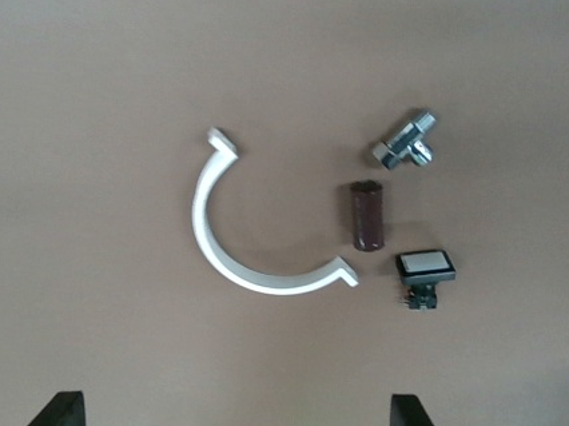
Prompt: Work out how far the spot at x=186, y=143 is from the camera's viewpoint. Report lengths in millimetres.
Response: 462 millimetres

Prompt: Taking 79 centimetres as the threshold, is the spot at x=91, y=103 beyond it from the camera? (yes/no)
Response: no

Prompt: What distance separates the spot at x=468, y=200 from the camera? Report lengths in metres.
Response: 0.496 metres

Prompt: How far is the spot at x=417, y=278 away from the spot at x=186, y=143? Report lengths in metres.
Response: 0.250 metres

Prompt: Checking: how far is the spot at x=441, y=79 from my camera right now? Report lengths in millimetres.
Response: 448 millimetres

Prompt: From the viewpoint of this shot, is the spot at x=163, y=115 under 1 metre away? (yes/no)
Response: yes

